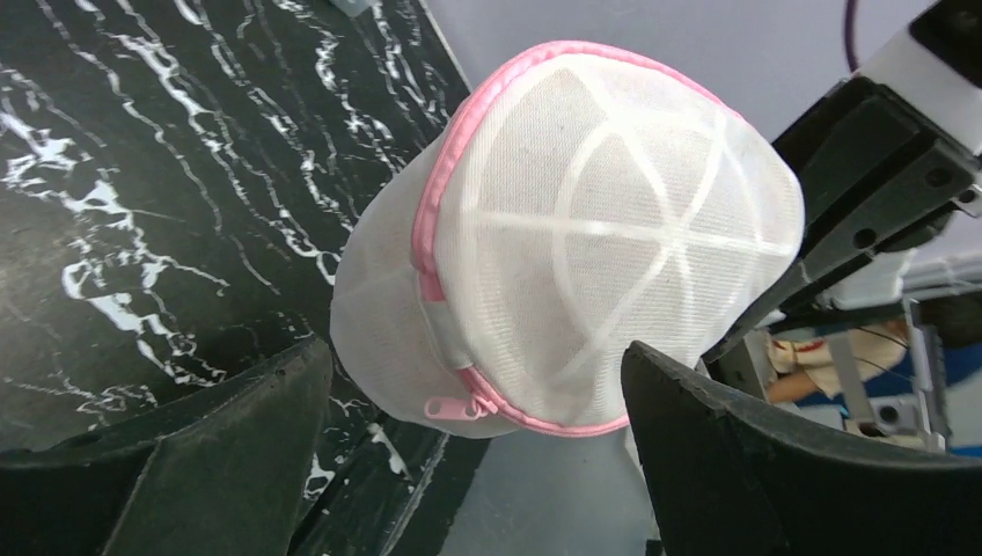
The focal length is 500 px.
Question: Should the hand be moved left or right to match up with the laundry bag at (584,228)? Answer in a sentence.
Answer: The side of the gripper that the laundry bag at (584,228) is on is the right.

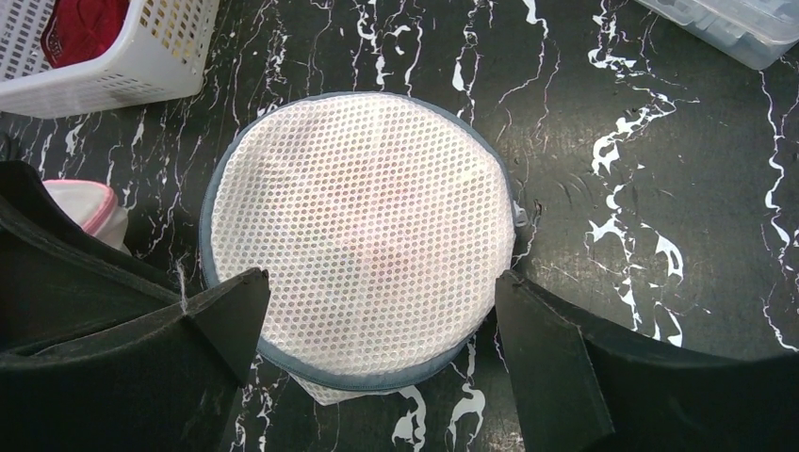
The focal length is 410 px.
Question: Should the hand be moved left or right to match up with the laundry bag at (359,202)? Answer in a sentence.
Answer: The side of the gripper that the laundry bag at (359,202) is on is the left.

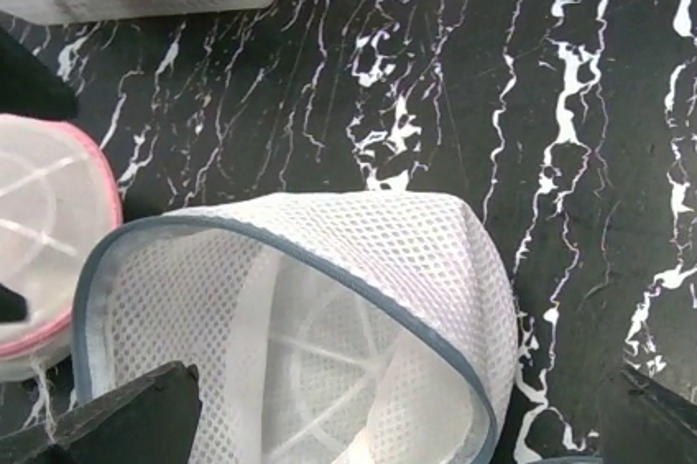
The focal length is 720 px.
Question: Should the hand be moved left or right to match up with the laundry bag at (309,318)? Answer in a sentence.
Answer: The side of the gripper that the laundry bag at (309,318) is on is the left.

